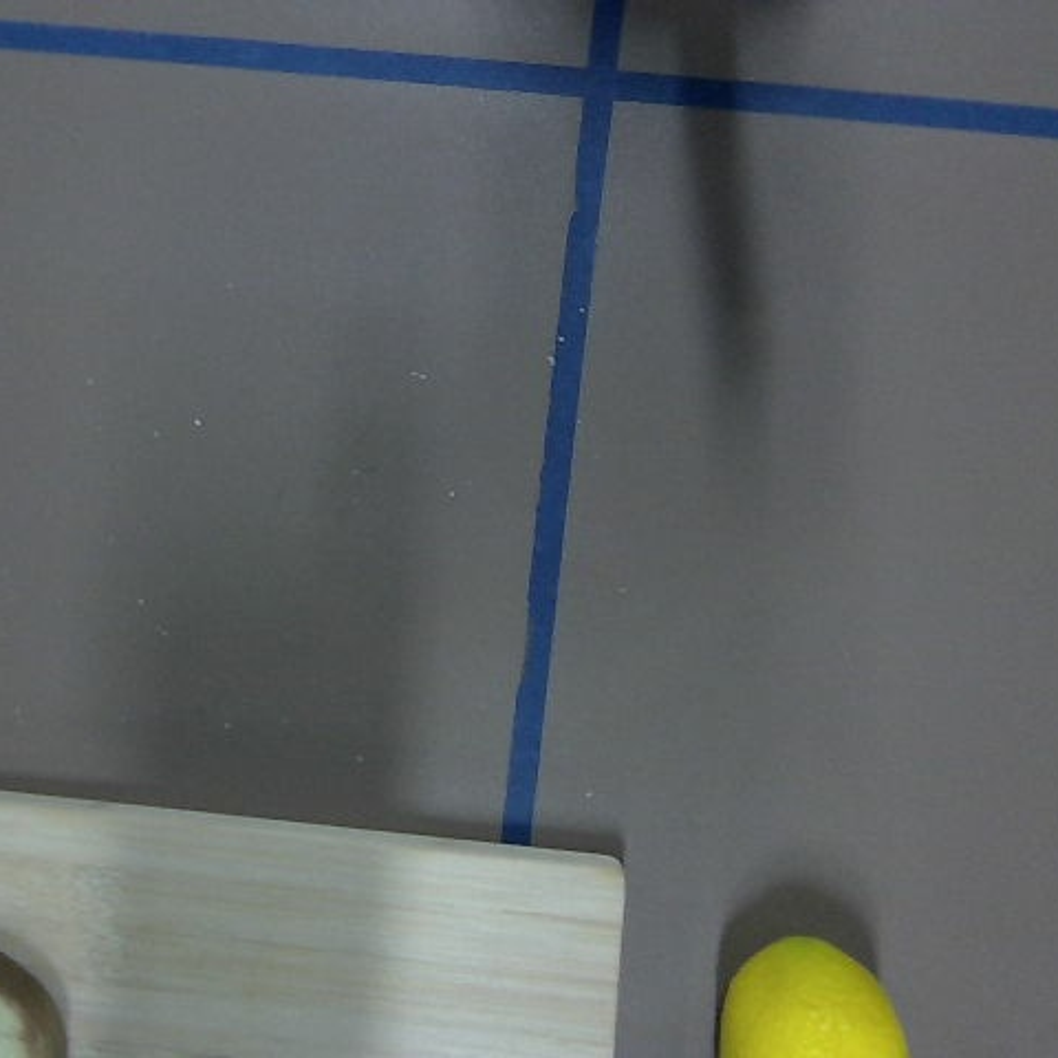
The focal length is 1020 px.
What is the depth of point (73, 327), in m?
0.354
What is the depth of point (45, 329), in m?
0.355
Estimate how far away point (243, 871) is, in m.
0.331
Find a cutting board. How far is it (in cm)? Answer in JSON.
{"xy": [186, 935], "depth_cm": 33.1}
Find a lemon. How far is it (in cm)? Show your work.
Pixel: (799, 1001)
Edge pixels: (726, 997), (887, 997)
Apparent span = 887 − 726 = 161 px
Real span ≈ 4.6 cm
Depth = focal length × real span / apparent span = 1020 × 4.6 / 161 = 29.1 cm
